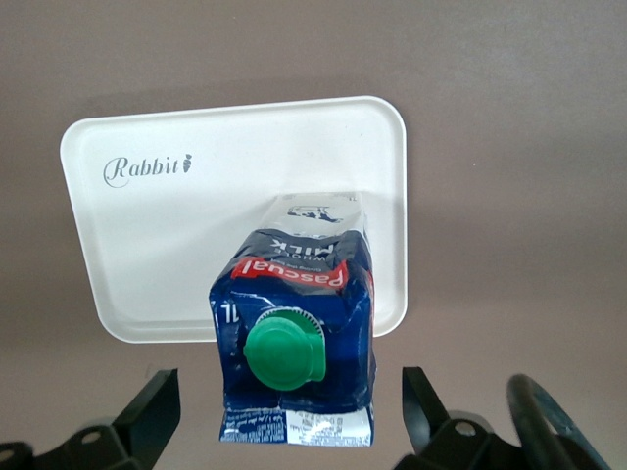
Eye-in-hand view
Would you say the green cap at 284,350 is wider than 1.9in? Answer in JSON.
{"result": false}
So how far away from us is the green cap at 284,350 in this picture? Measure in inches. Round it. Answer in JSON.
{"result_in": 6}
